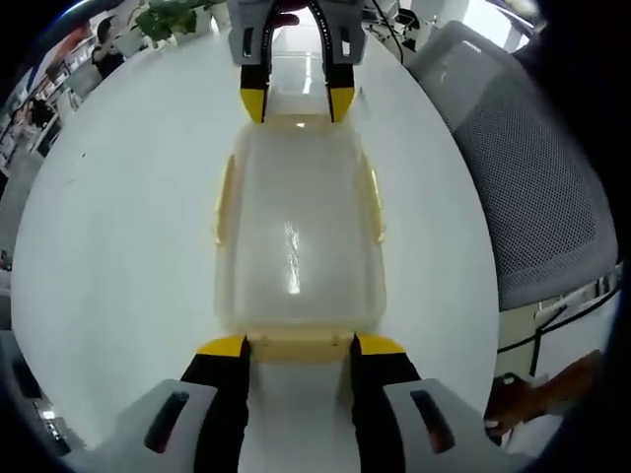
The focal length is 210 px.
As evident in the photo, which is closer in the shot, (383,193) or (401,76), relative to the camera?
(383,193)

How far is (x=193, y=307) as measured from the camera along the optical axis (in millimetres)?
125

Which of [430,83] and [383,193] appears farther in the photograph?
[430,83]

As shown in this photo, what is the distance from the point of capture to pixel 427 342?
121 millimetres

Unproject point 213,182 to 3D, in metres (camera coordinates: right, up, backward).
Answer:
(-0.083, 0.047, -0.158)

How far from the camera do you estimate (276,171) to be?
0.150m

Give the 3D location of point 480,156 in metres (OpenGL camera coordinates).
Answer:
(0.230, 0.113, -0.198)

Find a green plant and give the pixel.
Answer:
(173, 15)

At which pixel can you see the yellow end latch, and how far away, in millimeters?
(301,347), 109 millimeters

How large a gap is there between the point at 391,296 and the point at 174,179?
0.209 meters

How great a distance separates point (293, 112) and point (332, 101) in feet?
0.183

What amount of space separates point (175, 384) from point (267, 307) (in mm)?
74

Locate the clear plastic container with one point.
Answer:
(296,227)

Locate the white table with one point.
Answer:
[118,246]

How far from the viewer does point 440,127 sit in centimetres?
20.0

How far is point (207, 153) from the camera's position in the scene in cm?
17.0

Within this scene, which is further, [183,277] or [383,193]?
[383,193]

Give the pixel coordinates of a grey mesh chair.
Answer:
[532,168]

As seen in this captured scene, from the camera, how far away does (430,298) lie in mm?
132

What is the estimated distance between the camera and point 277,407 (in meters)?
0.104

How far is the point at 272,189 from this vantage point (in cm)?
14.5

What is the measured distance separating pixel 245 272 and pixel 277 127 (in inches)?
5.19
